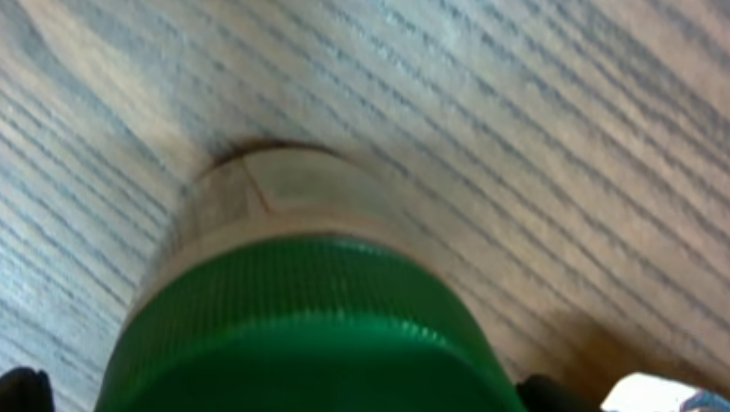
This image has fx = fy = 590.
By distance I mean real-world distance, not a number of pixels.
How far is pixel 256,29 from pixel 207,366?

~9.3 cm.

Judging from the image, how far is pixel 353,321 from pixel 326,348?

~0.5 cm.

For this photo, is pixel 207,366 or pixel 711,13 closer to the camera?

Pixel 207,366.

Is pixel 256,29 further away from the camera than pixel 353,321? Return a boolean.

True

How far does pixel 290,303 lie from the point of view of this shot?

~7.3 cm.

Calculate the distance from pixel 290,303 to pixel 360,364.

~1.2 cm.

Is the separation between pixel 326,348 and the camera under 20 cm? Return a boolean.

True

